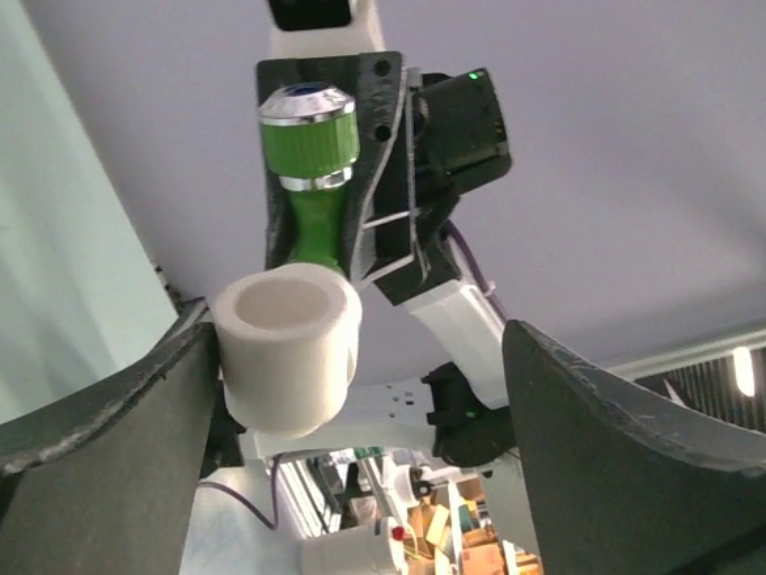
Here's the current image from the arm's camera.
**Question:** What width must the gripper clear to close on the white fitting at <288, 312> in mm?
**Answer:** Something like 36 millimetres.

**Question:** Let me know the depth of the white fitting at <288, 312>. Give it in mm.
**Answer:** It's about 148 millimetres away.

